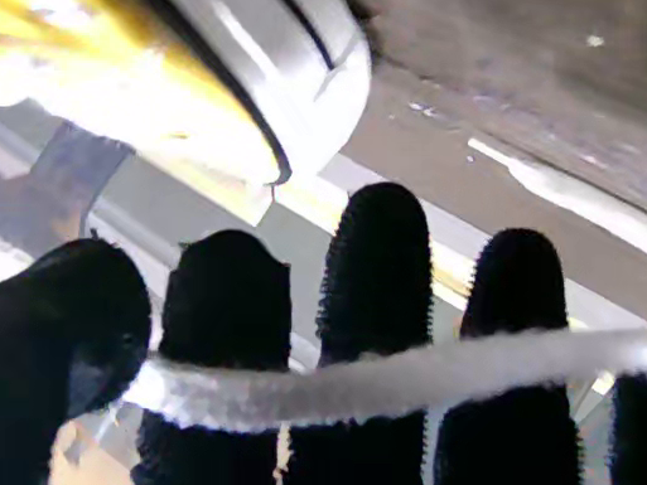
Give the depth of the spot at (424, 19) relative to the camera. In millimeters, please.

~138 millimeters

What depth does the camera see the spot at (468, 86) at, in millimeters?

~165 millimeters

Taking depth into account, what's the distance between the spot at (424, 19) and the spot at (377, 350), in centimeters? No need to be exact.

~7 centimeters

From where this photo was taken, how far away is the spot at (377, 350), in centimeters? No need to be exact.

~10 centimeters

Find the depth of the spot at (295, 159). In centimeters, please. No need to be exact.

~16 centimeters

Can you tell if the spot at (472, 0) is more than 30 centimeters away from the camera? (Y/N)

N

